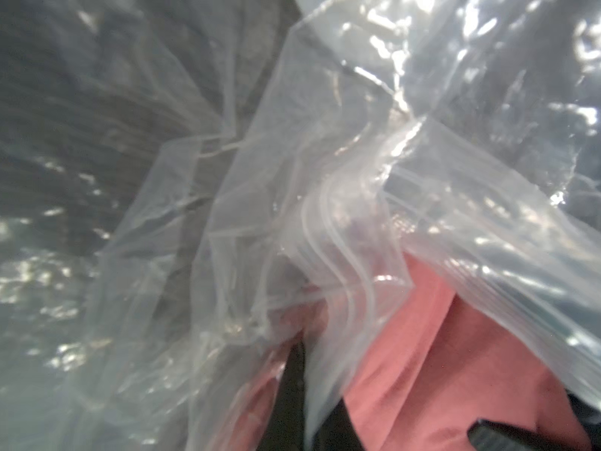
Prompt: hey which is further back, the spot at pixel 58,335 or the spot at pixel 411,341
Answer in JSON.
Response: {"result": "spot at pixel 411,341"}

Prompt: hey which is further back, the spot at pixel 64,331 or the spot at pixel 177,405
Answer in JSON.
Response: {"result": "spot at pixel 177,405"}

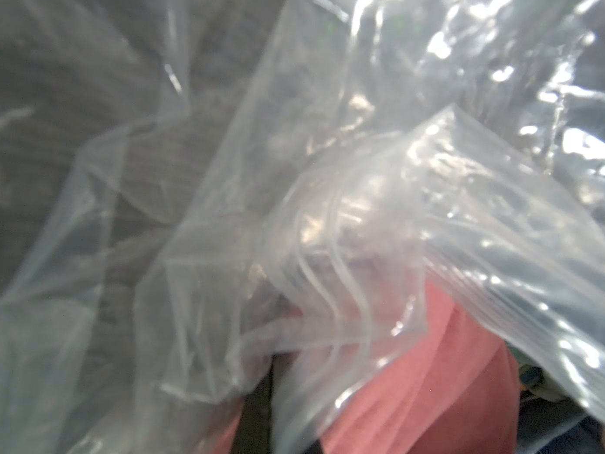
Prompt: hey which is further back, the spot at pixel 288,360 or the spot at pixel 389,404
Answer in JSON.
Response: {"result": "spot at pixel 389,404"}

